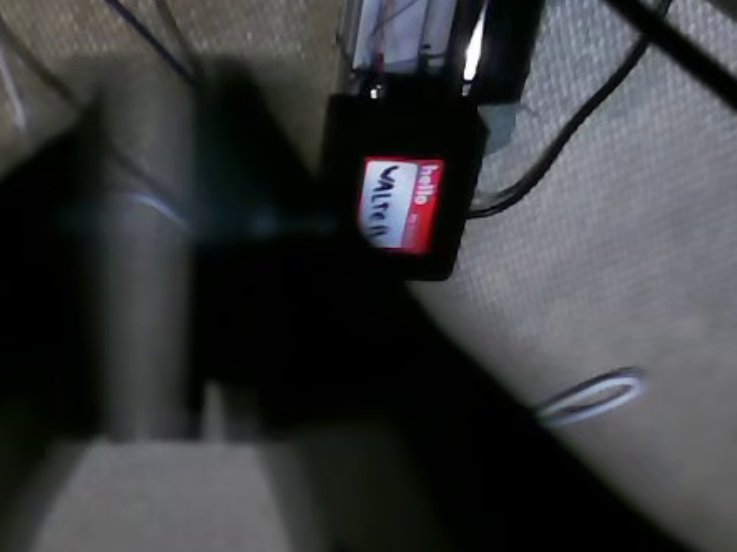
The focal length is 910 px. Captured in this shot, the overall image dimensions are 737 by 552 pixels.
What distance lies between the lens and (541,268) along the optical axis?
1.819 feet

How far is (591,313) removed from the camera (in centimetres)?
58.1

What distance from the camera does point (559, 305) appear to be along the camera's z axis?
0.574 metres

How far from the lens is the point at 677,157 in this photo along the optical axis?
1.721 ft
